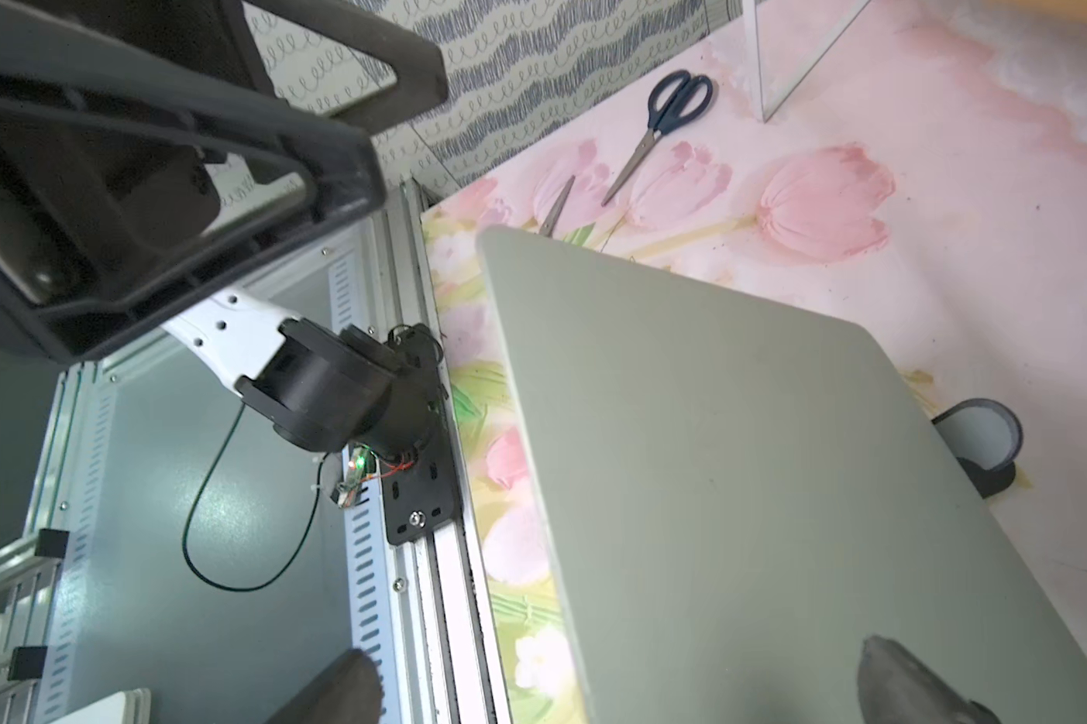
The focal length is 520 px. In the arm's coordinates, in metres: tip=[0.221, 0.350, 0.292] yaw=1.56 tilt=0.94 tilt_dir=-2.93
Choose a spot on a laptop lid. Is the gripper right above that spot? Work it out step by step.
Laptop lid: at (762, 486)
Going straight down, the gripper lands at: (617, 674)
Offset right in the image ≈ 0.029 m
Offset up in the image ≈ 0.041 m
Image right, in the arm's axes = (cos(yaw), sin(yaw)) = (cos(1.56), sin(1.56)) = (0.011, 1.000)
Image up, in the arm's axes = (-sin(yaw), cos(yaw)) = (-1.000, 0.011)
Move = offset right * image right + offset up * image up = 0.029 * (0.011, 1.000) + 0.041 * (-1.000, 0.011) = (-0.041, 0.029) m
New position = tip + move = (0.221, 0.350) + (-0.041, 0.029) = (0.180, 0.379) m
Length of the move = sqrt((-0.041)^2 + 0.029^2) = 0.050 m
Lined up (within 0.02 m)? 0.050 >= 0.02, so no
